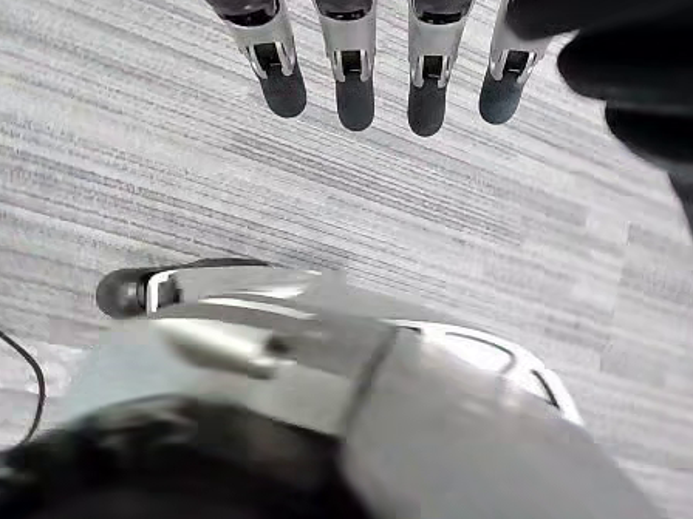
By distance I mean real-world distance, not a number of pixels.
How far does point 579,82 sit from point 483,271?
60.6 cm

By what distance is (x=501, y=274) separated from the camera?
66.3 centimetres

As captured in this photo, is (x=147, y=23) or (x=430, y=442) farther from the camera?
(x=147, y=23)

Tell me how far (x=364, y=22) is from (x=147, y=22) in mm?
552

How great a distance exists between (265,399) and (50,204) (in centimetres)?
49.9

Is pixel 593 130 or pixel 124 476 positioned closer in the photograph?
pixel 124 476

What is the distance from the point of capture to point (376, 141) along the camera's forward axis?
63.6 cm

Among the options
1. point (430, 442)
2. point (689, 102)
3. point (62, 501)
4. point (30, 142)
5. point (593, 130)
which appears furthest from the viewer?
point (593, 130)

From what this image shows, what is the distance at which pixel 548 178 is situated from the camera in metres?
0.677

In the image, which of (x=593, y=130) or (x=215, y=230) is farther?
(x=593, y=130)

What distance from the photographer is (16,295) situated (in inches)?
22.25

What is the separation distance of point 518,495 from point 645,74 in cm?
16.4

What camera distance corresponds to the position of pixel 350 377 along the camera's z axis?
8.18 inches

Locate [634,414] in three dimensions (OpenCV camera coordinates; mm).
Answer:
(450, 243, 700)

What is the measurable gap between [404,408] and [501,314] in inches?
19.89

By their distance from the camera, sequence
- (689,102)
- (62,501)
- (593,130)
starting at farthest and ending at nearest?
(593,130) > (62,501) > (689,102)

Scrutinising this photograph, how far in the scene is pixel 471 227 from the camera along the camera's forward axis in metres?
0.656

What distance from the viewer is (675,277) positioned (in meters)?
0.716

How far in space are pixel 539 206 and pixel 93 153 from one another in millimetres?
580

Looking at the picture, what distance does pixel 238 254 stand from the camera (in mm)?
599

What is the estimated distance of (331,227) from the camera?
0.619 m

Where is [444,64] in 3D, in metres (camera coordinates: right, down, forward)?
(0.030, -0.060, 0.140)

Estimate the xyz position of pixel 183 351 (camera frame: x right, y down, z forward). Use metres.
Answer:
(-0.063, 0.036, 0.202)
